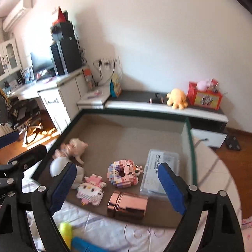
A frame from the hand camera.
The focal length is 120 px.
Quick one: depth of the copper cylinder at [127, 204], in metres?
0.135
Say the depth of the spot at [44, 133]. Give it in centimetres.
149.1
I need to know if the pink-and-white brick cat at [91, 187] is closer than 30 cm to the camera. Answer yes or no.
Yes.
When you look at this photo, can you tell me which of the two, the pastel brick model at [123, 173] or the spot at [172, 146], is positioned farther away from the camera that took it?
spot at [172, 146]
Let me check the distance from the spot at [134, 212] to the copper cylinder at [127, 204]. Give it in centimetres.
1.5
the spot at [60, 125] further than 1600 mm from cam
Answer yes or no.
No.
